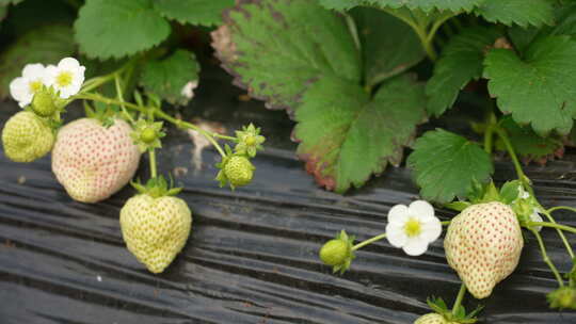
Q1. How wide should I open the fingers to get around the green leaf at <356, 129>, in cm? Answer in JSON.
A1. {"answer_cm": 7.0}

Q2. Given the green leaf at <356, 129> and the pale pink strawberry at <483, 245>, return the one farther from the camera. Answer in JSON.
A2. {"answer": "green leaf"}

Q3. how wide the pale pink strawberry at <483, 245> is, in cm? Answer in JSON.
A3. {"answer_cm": 3.3}

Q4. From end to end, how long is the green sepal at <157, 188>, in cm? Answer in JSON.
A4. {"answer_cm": 2.6}

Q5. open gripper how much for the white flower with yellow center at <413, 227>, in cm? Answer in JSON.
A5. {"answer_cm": 2.4}

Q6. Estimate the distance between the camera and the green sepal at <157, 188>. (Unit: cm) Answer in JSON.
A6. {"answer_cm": 51.8}

